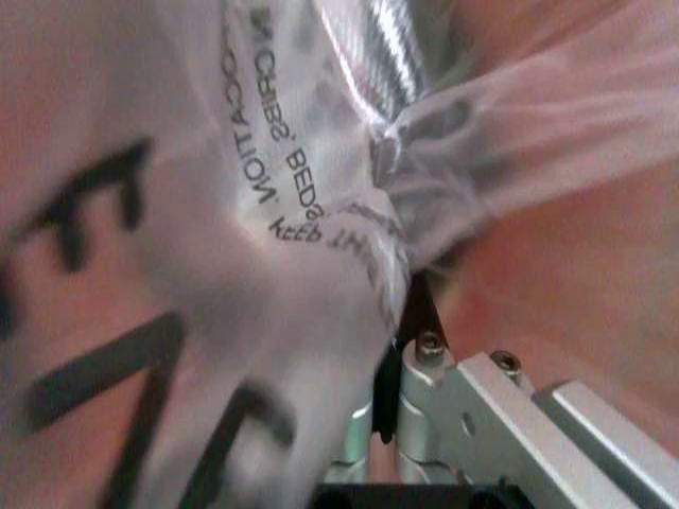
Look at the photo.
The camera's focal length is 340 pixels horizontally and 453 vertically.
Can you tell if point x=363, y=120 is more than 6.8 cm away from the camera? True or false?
True
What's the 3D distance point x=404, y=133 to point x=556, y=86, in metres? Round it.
About 0.06 m
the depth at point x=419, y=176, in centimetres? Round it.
About 12 cm
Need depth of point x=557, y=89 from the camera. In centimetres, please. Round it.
About 13 cm
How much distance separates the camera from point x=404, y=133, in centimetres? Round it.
About 12 cm
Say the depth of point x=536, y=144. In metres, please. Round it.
About 0.13 m
